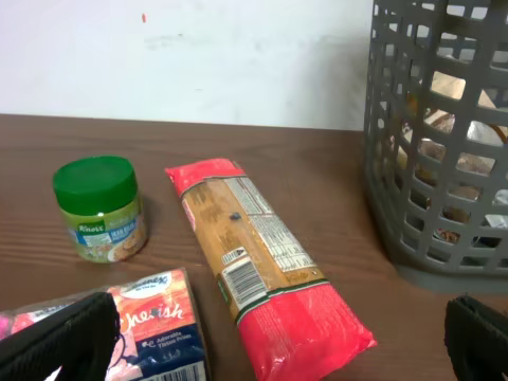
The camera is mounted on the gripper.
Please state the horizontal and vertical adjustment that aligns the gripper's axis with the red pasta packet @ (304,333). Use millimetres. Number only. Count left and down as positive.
(-16, 122)

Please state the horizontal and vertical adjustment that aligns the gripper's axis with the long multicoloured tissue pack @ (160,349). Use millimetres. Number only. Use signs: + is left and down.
(71, 100)

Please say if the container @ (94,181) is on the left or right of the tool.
left

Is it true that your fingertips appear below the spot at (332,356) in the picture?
no

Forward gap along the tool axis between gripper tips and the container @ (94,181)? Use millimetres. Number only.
193

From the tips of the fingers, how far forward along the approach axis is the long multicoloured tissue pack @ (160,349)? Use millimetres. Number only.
68

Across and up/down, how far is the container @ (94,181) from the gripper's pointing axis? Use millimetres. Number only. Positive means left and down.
(159, 48)

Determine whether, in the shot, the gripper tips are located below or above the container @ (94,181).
below

